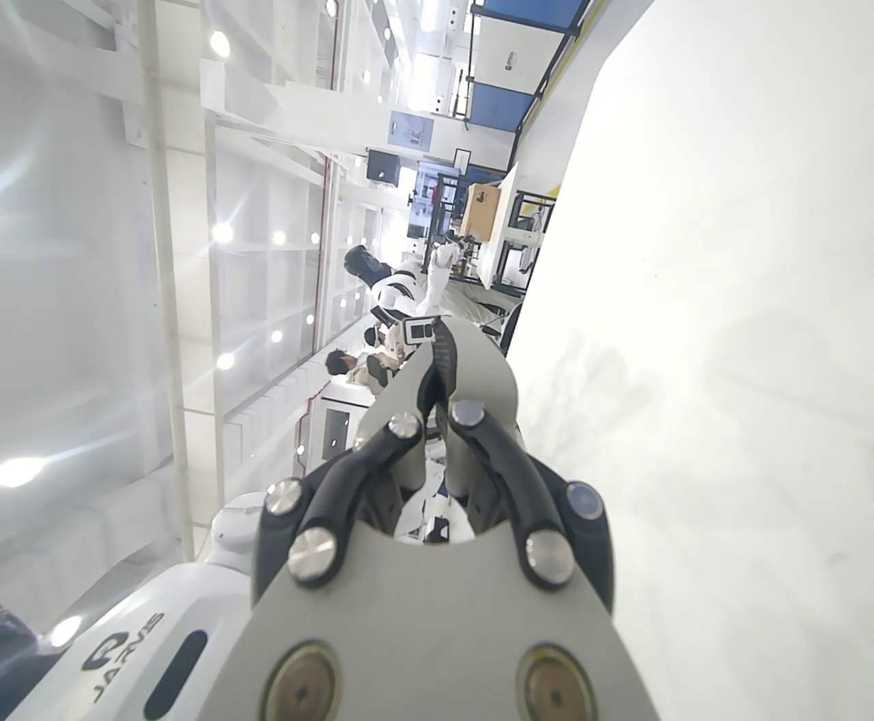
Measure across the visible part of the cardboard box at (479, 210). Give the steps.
True span ~ 26.7 cm
Edges: (474, 237), (485, 185)
Span in the image = sqrt((485 - 474)**2 + (237 - 185)**2) = 53 px
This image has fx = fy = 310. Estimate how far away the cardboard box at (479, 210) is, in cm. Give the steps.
Distance from the camera = focal length * true span / span in the image = 310 * 26.7 / 53 = 156.2 cm
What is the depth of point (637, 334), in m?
0.265
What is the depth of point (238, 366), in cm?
380.5
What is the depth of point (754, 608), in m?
0.138
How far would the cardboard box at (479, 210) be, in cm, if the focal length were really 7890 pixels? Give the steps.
Distance from the camera = focal length * true span / span in the image = 7890 * 26.7 / 53 = 3974.8 cm
